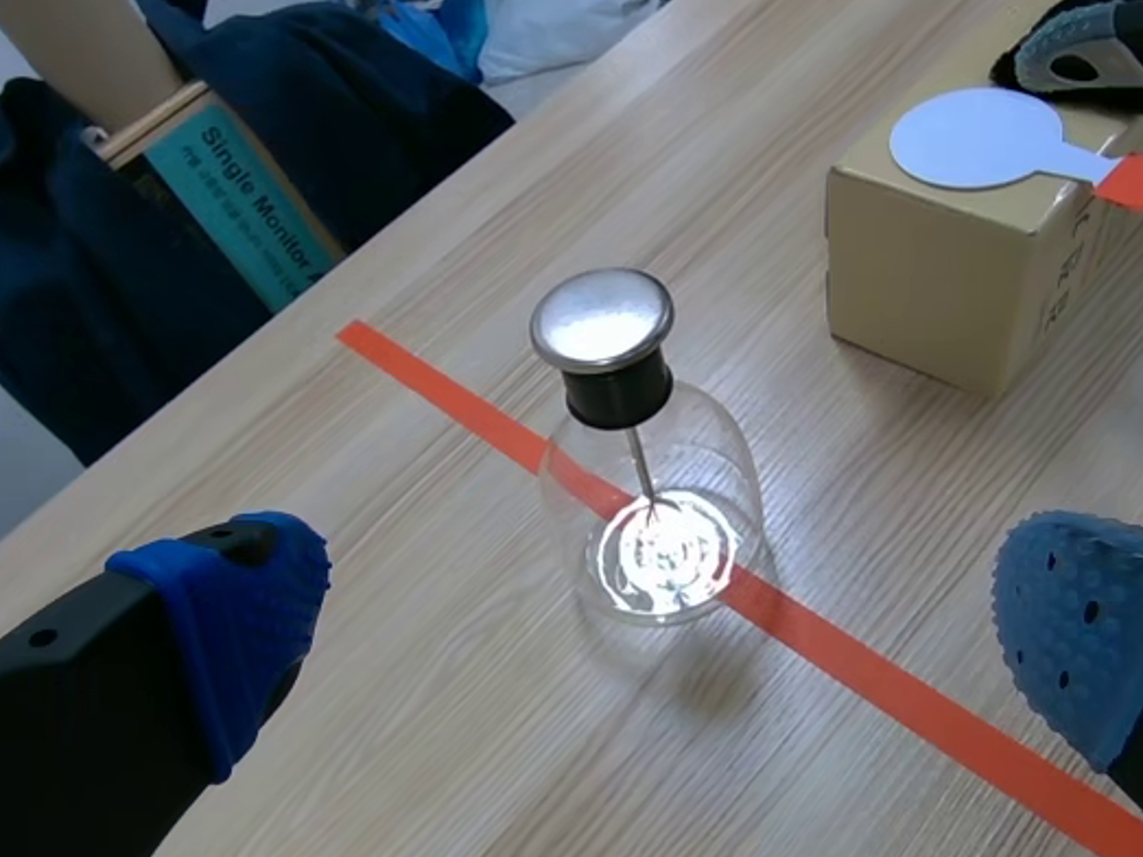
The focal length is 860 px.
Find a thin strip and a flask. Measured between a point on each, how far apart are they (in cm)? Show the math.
Thin strip: at (1085, 814), depth ≈ 30.8 cm
Flask: at (647, 475), depth ≈ 33.6 cm
Gap across the image ≈ 20.0 cm
Depth gap = 33.6 - 30.8 = 2.8 cm
Distance = sqrt(gap across the image^2 + depth gap^2) = sqrt(20.0^2 + 2.8^2) = 20.2 cm
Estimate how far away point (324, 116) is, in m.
0.627
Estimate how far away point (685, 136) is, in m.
0.604
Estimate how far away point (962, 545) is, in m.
0.379
